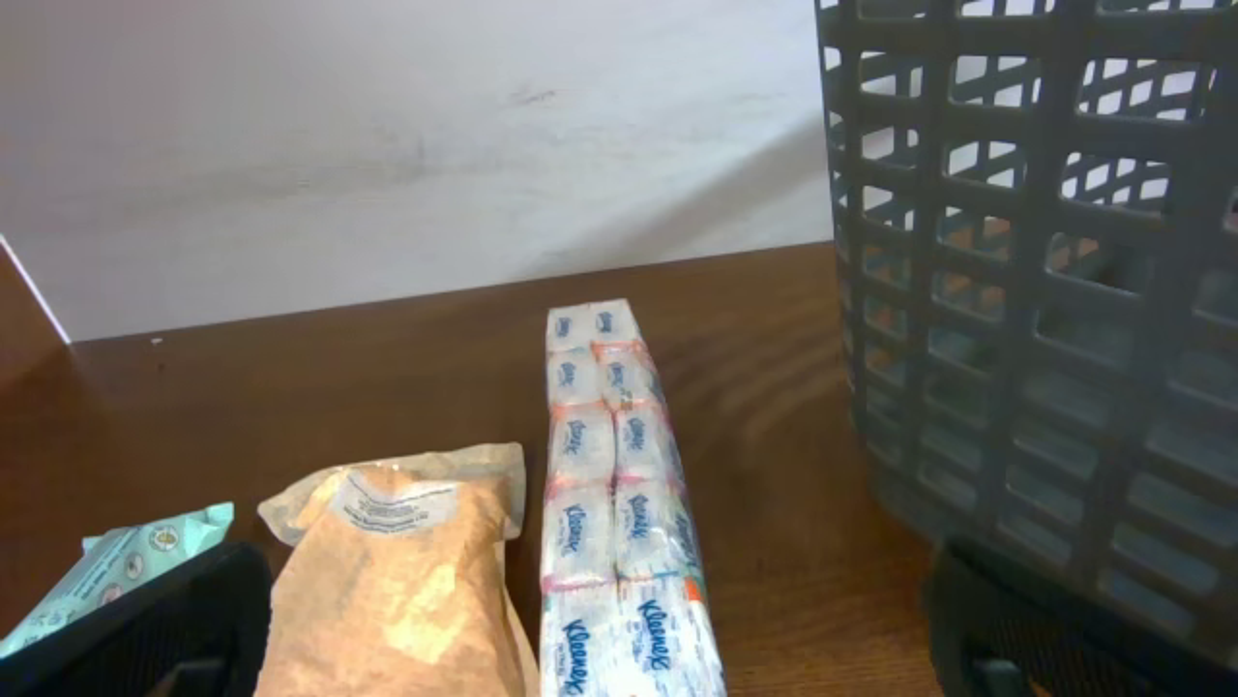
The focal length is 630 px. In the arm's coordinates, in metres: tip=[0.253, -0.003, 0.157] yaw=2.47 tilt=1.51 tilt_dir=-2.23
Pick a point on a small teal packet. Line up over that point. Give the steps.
Small teal packet: pixel (117, 562)
Where the gripper would land: below the picture
Error right in the picture ≈ -0.253 m
Error up in the picture ≈ 0.135 m
Picture right, in the arm's axes = (cos(yaw), sin(yaw)) = (cos(2.47), sin(2.47)) = (-0.783, 0.622)
Picture up, in the arm's axes = (-sin(yaw), cos(yaw)) = (-0.622, -0.783)
Move = error right × picture right + error up × picture up = -0.253 × (-0.783, 0.622) + 0.135 × (-0.622, -0.783) = (0.114, -0.263) m
Goal = tip + move = (0.253, -0.003) + (0.114, -0.263) = (0.367, -0.266) m
Distance to move = √(0.114² + (-0.263)²) = 0.287 m
Lined up before the move (within 0.02 m)? 0.287 ≥ 0.02, so no
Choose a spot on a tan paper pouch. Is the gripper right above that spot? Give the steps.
Tan paper pouch: pixel (397, 579)
Where the gripper would land: below the picture
Error right in the picture ≈ -0.124 m
Error up in the picture ≈ 0.135 m
Picture right, in the arm's axes = (cos(yaw), sin(yaw)) = (cos(2.47), sin(2.47)) = (-0.783, 0.622)
Picture up, in the arm's axes = (-sin(yaw), cos(yaw)) = (-0.622, -0.783)
Move = error right × picture right + error up × picture up = -0.124 × (-0.783, 0.622) + 0.135 × (-0.622, -0.783) = (0.013, -0.183) m
Goal = tip + move = (0.253, -0.003) + (0.013, -0.183) = (0.266, -0.186) m
Distance to move = √(0.013² + (-0.183)²) = 0.183 m
Lined up (within 0.02 m)? 0.183 ≥ 0.02, so no
